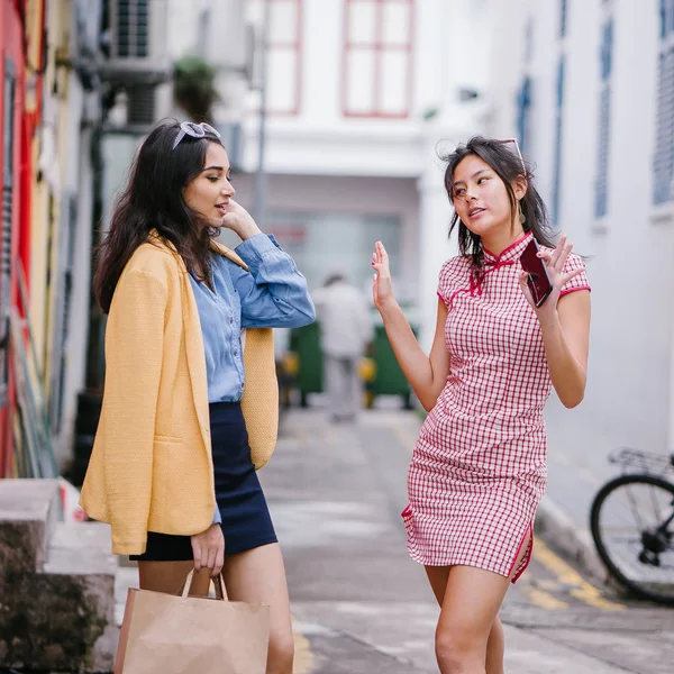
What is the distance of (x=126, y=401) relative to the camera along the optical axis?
10.9 ft

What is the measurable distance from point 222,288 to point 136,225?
283 mm

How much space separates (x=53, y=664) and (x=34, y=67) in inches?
184

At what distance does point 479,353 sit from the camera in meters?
3.72

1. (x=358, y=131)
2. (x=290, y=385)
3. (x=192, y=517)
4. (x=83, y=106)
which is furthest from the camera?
(x=358, y=131)

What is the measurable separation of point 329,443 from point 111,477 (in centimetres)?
1172

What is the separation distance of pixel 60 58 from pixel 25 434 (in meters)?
3.69

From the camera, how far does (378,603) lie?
22.6ft

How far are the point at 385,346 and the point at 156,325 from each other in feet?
56.6

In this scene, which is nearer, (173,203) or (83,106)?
(173,203)

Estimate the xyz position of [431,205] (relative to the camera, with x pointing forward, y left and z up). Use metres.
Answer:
(25.81, -1.82, 2.53)

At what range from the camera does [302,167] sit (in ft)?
88.5

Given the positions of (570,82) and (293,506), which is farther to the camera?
(570,82)

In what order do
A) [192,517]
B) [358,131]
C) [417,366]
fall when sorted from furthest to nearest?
[358,131] > [417,366] > [192,517]

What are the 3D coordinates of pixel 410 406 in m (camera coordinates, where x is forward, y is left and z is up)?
(20.64, -1.13, -1.06)

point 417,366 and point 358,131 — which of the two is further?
point 358,131

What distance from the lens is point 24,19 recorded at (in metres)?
7.89

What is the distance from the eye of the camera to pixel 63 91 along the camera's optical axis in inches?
406

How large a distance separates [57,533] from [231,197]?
2.67 metres

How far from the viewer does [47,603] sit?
194 inches

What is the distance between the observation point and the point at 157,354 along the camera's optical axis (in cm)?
332

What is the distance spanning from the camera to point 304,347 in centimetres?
2020

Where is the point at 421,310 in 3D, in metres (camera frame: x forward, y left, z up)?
(26.23, -1.65, 0.52)
